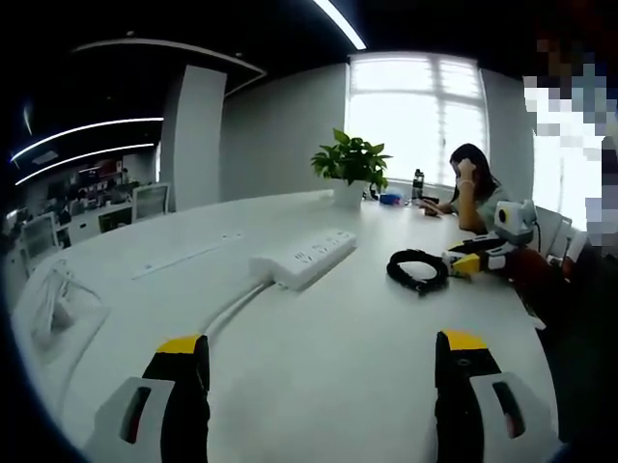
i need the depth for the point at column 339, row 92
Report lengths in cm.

Maybe 206.6cm.

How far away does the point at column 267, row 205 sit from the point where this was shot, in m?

I'd say 0.850m.

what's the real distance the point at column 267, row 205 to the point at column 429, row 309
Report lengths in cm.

Straight line: 76.3cm.

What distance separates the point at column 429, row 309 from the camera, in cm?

Looks like 21.7cm.

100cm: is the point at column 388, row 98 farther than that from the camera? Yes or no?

yes

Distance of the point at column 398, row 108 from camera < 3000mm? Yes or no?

yes

